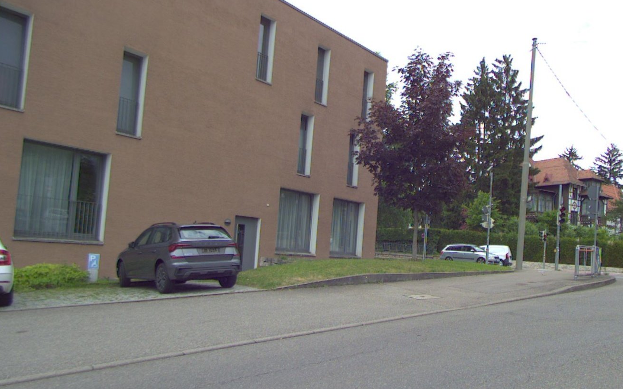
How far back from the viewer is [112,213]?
15.0 meters

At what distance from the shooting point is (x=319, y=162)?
21063 mm

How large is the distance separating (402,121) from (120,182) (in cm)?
991

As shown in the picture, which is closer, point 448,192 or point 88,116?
point 88,116

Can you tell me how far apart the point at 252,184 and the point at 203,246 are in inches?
319

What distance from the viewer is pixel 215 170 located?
17.5m

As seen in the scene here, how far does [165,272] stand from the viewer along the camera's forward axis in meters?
10.4

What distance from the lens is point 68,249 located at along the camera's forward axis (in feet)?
46.7

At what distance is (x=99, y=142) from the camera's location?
14819mm

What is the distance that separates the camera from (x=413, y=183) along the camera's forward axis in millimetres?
17381

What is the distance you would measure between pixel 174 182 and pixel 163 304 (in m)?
8.25

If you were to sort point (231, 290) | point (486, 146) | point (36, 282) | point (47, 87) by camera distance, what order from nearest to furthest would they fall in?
point (231, 290), point (36, 282), point (47, 87), point (486, 146)

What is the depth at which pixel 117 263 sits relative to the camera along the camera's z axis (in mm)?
12559

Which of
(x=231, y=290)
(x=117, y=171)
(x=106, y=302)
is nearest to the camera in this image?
(x=106, y=302)

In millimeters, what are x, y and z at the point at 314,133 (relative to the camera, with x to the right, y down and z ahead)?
(178, -2579, 20904)

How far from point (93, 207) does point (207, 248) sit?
237 inches

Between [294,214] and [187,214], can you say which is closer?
[187,214]

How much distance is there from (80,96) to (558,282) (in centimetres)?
1463

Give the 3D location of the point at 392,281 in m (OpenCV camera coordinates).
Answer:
(2.14, 2.22, 12.17)

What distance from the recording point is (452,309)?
8738mm

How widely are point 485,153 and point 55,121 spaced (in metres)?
47.6

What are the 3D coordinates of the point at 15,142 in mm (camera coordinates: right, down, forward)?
(-7754, -1282, 13388)

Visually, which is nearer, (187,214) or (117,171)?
(117,171)
